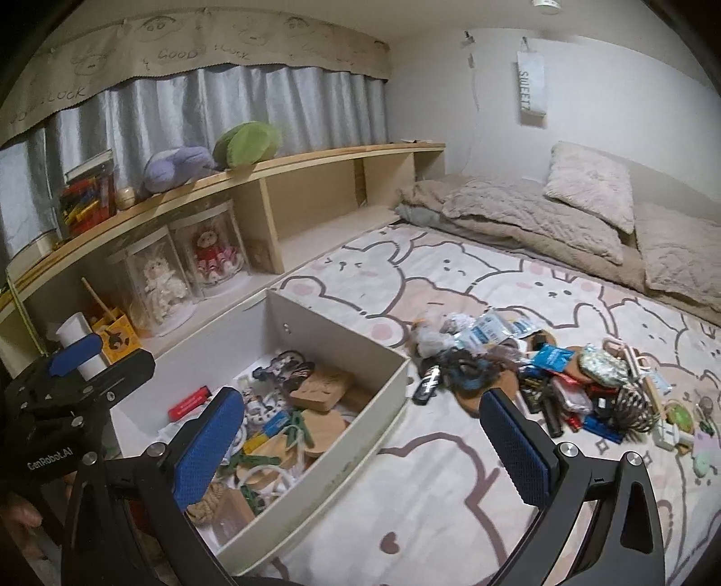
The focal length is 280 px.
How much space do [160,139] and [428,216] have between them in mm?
931

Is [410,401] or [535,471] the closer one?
[535,471]

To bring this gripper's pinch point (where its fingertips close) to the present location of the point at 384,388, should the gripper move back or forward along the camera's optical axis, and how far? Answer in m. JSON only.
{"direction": "forward", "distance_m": 0.132}

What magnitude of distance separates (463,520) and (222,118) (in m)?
1.08

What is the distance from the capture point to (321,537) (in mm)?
231

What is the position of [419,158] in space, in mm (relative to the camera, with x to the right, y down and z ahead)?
(292, -781, 1264)

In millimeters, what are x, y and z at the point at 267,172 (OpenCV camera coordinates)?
(-215, -310, 547)

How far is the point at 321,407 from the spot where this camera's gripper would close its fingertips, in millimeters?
223

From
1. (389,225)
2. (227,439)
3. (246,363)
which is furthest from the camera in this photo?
(389,225)

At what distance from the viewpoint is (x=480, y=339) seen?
465 mm

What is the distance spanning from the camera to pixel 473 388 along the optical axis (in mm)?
367

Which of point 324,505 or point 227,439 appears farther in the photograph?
point 324,505

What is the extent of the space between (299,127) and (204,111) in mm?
400

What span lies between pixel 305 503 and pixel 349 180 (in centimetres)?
116.7

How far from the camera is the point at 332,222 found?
1039mm

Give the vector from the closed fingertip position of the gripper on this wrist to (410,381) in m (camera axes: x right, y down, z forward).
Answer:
(0.073, 0.074, 0.294)

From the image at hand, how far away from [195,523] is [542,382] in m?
0.52

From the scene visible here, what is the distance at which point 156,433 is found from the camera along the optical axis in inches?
12.23

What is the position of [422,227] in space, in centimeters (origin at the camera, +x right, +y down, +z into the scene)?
(21.5, -29.9, 96.3)

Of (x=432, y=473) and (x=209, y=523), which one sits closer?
(x=209, y=523)

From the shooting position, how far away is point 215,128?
2.097 feet

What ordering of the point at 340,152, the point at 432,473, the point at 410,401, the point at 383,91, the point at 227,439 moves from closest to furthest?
1. the point at 227,439
2. the point at 432,473
3. the point at 410,401
4. the point at 340,152
5. the point at 383,91

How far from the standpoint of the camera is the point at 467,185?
2.935ft

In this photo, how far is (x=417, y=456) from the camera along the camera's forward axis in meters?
0.31

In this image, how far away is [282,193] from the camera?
88.1 centimetres

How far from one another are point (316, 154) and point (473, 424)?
0.69 meters

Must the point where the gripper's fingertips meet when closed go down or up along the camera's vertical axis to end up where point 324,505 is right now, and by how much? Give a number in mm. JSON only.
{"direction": "down", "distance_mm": 164}
